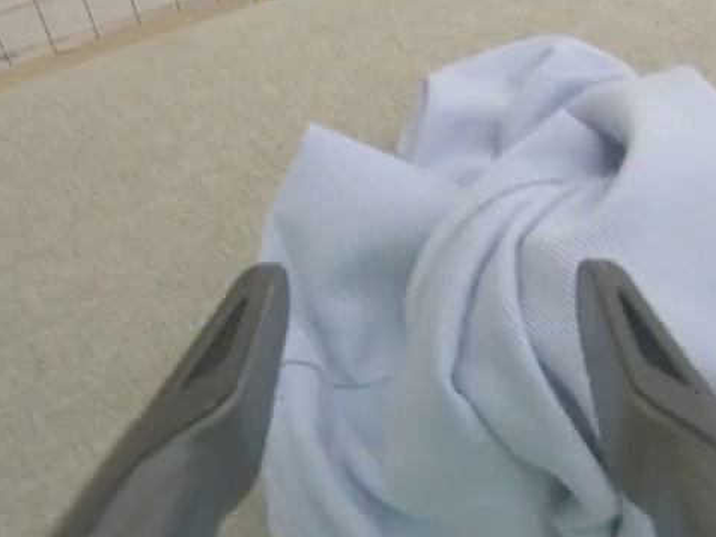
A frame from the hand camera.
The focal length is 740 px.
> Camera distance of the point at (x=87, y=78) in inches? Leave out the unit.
13.0
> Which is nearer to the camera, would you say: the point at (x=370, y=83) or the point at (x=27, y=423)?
point at (x=27, y=423)
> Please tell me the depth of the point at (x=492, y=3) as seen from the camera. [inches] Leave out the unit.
14.6
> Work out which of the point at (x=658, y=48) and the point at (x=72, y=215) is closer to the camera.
point at (x=72, y=215)
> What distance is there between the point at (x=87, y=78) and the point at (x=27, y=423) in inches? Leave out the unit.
6.7
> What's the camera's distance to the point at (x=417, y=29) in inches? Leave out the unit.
14.0
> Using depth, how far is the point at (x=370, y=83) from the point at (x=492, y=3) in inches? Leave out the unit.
3.8
